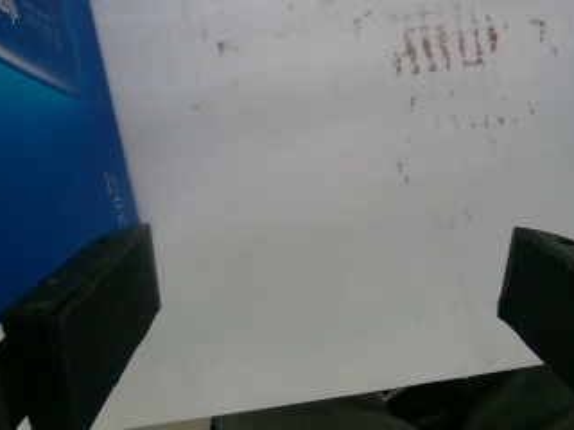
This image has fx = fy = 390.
distance point x=24, y=275 to the blue cardboard box at x=8, y=142: 5.1 centimeters
point x=485, y=146 behind the blue cardboard box at x=8, y=142 (depth): 11.9 centimeters
est. distance point x=287, y=314 to point x=341, y=33: 19.7 centimeters
point x=341, y=33 observed depth: 25.6 centimeters
camera range to point x=24, y=275: 14.6 centimeters
